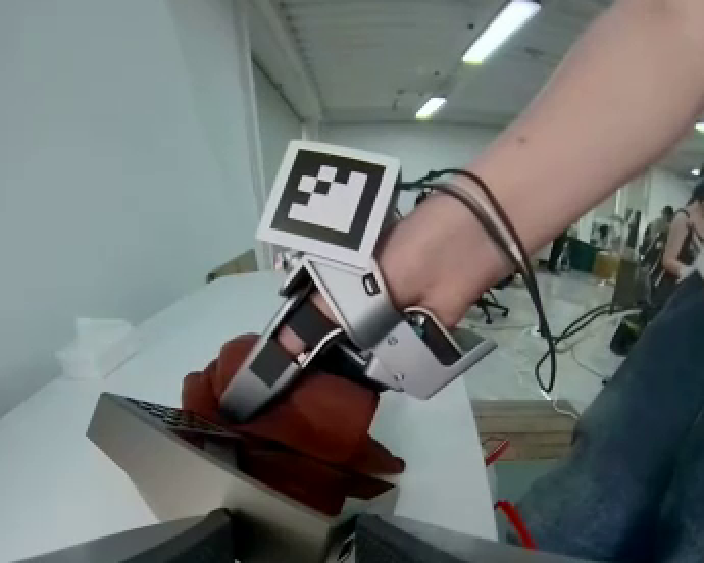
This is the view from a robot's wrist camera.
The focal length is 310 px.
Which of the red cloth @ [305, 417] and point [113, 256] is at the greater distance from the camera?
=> Point [113, 256].
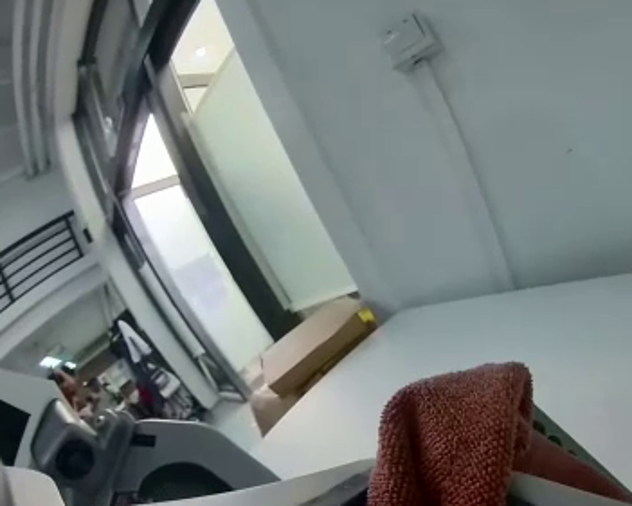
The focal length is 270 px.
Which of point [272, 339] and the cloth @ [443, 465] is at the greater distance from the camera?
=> Point [272, 339].
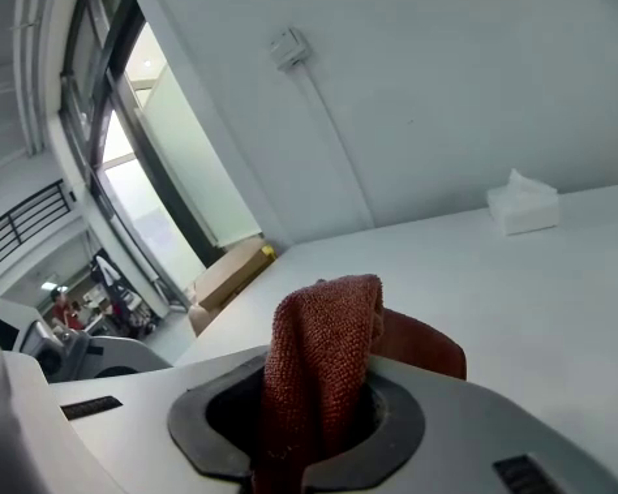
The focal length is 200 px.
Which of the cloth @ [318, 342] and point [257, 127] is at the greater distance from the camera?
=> Point [257, 127].
